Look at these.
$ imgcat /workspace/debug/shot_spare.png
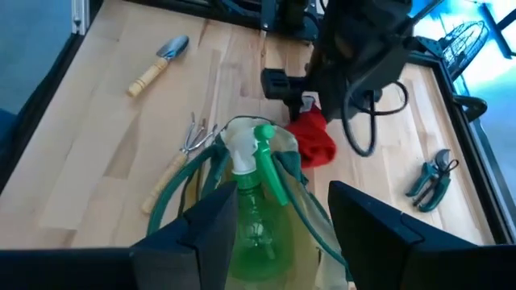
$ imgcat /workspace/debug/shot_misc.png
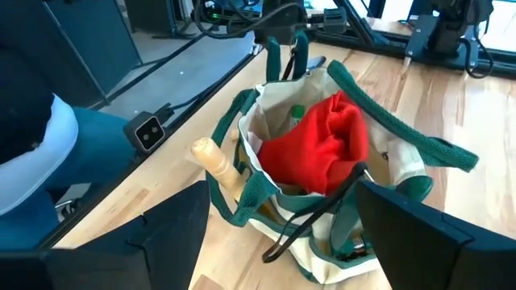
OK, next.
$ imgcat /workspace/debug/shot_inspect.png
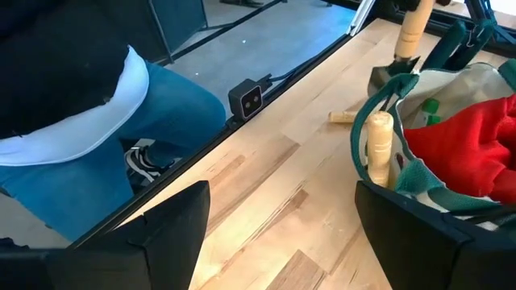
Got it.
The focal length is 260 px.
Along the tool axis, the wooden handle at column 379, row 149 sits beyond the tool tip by 85 mm.
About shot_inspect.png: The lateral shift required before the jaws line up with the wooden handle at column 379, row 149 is 76 mm to the right.
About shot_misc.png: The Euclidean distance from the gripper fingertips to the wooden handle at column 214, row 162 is 82 mm.
